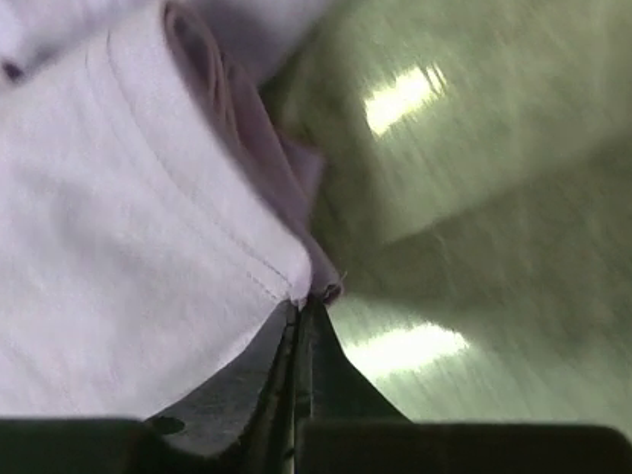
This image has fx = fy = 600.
the surface at (226, 122) depth (from camera):
13 centimeters
lens-to-surface at (549, 302) distance:
14 centimeters
the surface at (555, 9)-the surface at (252, 302) closer to camera:
The surface at (555, 9)
the surface at (252, 302) to the surface at (549, 302) dist:
7 centimeters
estimated depth of the surface at (226, 12):
13 centimeters
